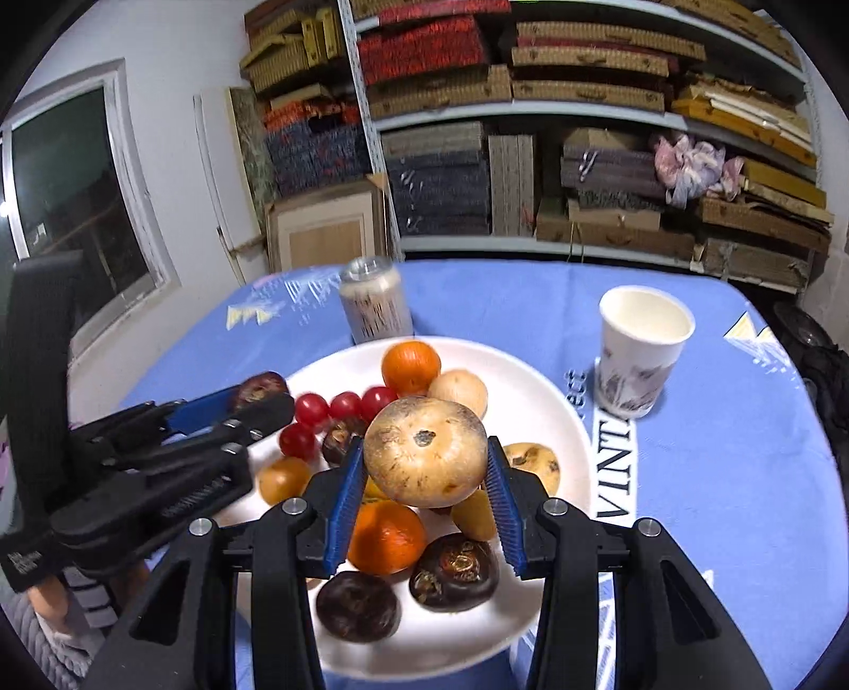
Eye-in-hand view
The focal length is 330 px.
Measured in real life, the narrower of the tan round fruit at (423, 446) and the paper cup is the tan round fruit.
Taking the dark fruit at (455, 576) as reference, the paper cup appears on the right side in the photo.
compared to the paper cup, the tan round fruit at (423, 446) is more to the left in this shot.
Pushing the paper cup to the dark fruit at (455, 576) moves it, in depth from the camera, closer
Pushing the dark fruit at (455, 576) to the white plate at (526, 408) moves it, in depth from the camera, farther
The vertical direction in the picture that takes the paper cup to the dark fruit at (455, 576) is down.
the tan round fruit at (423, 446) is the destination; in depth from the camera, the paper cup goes closer
